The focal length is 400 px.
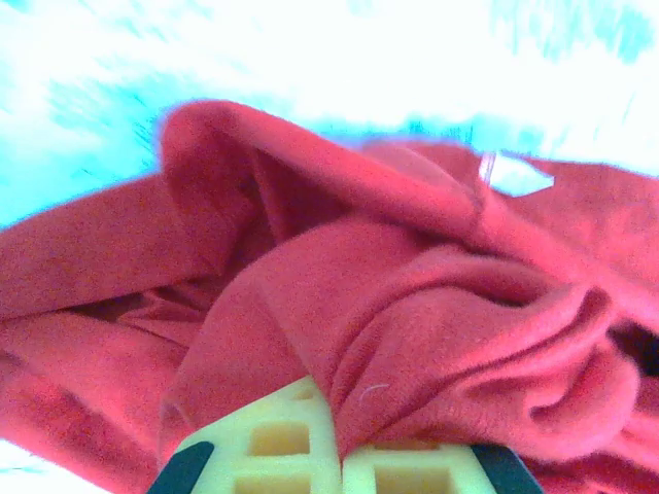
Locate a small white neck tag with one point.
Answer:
(515,173)

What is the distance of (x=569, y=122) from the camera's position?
0.854ft

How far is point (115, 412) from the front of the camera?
0.528ft

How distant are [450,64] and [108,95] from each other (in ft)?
0.642

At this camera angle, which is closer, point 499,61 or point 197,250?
point 197,250

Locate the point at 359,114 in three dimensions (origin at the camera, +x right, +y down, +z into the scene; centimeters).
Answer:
(1.5, -7.7, 23.1)

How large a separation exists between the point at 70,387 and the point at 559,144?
0.982ft

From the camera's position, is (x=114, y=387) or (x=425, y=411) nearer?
(x=425, y=411)

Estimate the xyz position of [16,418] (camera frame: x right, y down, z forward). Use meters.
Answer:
(-0.135, 0.073, 0.170)

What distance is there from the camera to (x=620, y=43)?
0.276 m

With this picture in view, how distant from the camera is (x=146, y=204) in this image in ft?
0.611

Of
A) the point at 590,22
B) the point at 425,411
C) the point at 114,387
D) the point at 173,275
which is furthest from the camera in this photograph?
the point at 590,22

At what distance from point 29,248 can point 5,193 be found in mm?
36

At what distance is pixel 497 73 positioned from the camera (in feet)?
0.830

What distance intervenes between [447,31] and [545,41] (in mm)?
71

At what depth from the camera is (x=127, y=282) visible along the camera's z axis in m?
0.181

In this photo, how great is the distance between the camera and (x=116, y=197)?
186mm

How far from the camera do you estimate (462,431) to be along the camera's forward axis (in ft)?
0.207
